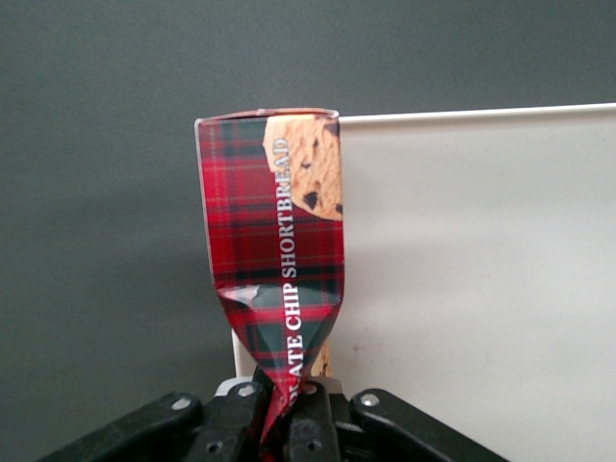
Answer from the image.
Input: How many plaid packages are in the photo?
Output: One
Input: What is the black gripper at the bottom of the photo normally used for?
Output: It is used for grasping and holding objects.
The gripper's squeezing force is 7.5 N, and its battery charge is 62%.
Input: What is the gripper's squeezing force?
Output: 7.5 N
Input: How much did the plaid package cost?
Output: I can't tell the price of the package from the photo.
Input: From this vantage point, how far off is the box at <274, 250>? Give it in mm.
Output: 102
